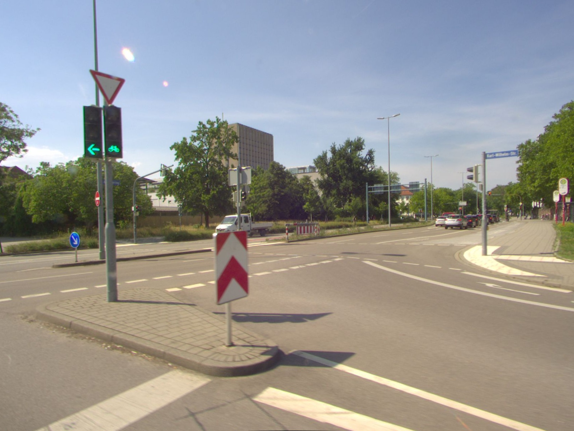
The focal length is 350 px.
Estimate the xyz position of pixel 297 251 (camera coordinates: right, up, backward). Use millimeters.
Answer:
(498, -1577, -15895)

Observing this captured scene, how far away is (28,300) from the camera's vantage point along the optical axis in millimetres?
6873

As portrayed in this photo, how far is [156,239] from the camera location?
3376 cm

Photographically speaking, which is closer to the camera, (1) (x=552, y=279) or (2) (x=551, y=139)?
(1) (x=552, y=279)

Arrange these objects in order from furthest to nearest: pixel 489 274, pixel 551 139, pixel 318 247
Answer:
pixel 551 139 > pixel 318 247 > pixel 489 274

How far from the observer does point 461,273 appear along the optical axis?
966 cm

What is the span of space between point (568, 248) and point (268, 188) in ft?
172

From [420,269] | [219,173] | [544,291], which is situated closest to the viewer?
[544,291]

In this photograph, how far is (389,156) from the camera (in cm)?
3957

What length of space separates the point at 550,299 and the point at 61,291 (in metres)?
10.2

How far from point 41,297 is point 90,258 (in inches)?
427

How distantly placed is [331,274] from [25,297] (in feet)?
22.5

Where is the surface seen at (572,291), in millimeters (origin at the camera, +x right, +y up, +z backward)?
(6281, -1603, -7661)

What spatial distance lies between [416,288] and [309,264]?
4077mm

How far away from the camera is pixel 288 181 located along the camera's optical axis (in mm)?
73489

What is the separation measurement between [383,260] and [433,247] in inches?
196

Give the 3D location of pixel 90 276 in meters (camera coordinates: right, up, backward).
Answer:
(-5.54, -1.66, -9.95)

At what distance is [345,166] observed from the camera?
75.9 meters

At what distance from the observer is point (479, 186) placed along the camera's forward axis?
1226 cm

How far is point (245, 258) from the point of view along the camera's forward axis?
4.14 metres

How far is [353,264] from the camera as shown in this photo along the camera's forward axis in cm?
1097

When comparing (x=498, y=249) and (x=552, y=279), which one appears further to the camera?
(x=498, y=249)
